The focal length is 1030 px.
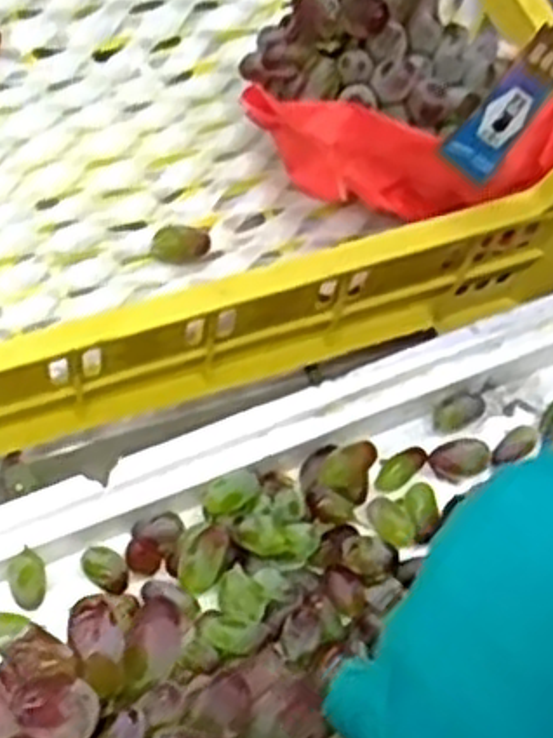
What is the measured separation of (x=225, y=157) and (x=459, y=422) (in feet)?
0.663

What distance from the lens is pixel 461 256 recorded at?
1.960 ft

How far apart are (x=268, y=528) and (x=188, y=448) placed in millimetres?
58

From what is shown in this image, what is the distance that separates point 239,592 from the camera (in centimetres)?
50.2

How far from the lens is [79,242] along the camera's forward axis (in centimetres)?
58.0

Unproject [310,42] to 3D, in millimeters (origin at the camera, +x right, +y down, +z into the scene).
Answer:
(14, -158, 560)

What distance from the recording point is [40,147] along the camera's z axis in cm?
61.0

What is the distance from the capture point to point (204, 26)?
0.684 m

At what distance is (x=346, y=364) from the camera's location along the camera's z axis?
2.009 feet

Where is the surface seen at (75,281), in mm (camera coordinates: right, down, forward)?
(-110, -46, 571)

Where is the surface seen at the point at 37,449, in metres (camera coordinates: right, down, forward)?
(-0.132, 0.045, 0.563)

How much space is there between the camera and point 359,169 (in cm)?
55.3

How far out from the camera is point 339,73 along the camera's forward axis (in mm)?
557

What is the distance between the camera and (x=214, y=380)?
0.585m
